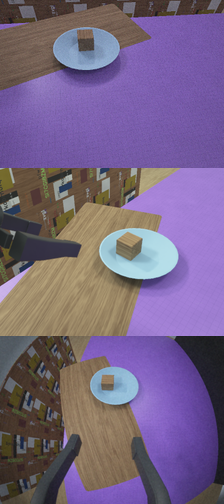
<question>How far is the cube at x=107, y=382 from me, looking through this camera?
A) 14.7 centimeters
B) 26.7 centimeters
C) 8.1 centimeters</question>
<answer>B</answer>
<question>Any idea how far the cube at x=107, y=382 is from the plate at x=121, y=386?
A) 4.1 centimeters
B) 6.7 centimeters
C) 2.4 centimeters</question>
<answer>B</answer>
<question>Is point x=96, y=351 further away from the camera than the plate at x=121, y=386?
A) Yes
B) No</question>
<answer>A</answer>
